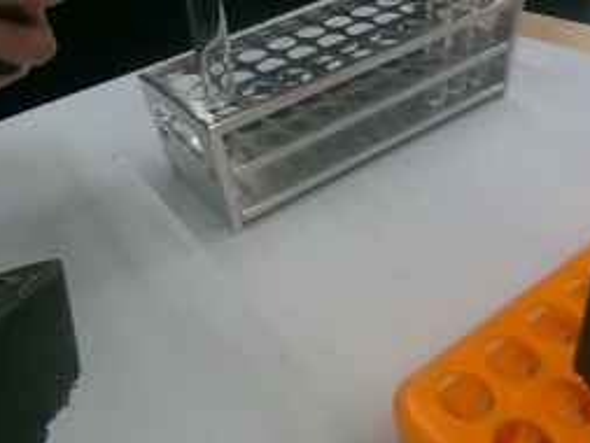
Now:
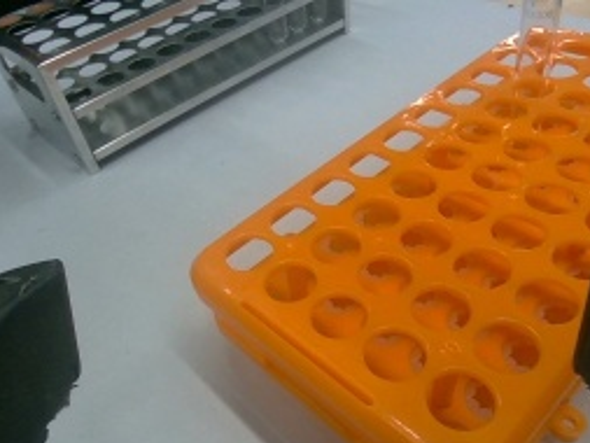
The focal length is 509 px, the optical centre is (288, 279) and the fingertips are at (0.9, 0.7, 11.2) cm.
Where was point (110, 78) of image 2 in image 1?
[266, 137]
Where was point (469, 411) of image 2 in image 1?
out of view
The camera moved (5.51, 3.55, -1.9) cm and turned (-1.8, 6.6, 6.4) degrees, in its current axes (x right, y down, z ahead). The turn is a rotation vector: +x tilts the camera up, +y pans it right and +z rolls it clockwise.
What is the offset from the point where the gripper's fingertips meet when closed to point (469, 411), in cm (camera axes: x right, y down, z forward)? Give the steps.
Same point in image 1: out of view, so can't triangulate
Depth by eye ≈ 14.1 cm
Right of the camera = (x - centre x) · depth / focal length = (469 - 288) · 14.1 / 509 = 5.0 cm
Down from the camera = (y - centre y) · depth / focal length = (411 - 279) · 14.1 / 509 = 3.7 cm
Offset = (right, down, depth) - fingertips = (5.0, 3.7, 14.1) - (0.9, 0.7, 11.2) = (4.1, 3.0, 2.9) cm
Between the fingers? no
